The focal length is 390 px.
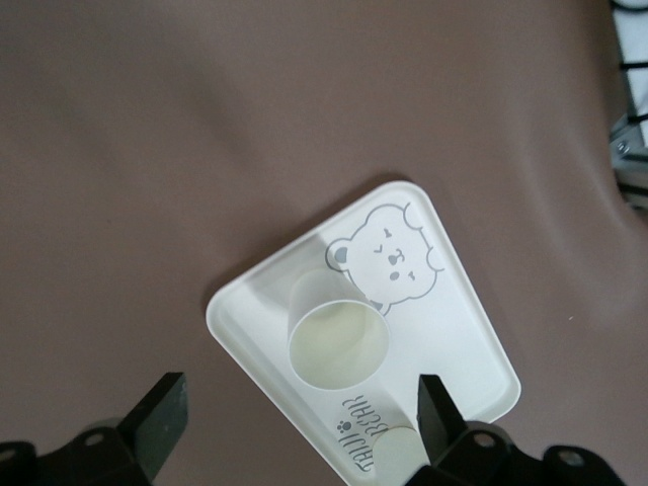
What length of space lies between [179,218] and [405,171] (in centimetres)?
19.1

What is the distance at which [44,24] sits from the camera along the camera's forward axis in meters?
0.257

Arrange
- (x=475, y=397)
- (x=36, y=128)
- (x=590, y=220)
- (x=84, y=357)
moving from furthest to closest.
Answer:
(x=475, y=397)
(x=590, y=220)
(x=84, y=357)
(x=36, y=128)

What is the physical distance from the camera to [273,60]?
0.949ft

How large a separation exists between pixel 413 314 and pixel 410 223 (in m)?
0.093

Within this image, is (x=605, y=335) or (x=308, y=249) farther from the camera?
(x=605, y=335)

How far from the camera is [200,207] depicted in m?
0.314

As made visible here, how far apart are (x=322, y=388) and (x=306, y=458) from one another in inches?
7.26

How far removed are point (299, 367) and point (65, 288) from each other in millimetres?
200

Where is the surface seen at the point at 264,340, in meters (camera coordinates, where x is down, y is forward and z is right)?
(0.085, 0.359, -0.057)

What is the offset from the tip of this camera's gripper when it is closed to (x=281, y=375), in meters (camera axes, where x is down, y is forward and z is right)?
(0.060, 0.210, -0.033)

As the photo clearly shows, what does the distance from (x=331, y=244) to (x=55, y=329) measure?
0.241 metres

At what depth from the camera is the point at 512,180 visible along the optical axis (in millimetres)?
358

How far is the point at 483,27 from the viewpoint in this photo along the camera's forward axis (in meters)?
0.309

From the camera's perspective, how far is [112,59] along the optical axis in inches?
10.63

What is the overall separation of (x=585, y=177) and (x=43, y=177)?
464mm

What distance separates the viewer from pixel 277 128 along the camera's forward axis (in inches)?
12.03

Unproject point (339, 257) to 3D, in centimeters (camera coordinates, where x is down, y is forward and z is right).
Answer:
(0.9, 34.6, 1.1)

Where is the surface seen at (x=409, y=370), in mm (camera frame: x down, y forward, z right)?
(126, 403, 85)

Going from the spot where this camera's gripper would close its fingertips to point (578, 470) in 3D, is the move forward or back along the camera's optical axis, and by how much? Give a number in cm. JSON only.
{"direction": "back", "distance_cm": 7.2}

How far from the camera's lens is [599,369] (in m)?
0.459

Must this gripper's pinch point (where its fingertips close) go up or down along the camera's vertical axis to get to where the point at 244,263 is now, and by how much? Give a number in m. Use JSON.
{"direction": "up", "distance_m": 0.048}

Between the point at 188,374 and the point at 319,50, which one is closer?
the point at 319,50

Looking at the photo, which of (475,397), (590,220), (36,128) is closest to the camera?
(36,128)

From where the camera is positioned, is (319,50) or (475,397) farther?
(475,397)

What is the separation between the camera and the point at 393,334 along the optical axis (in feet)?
1.263

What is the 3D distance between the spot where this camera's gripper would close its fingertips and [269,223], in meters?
0.188
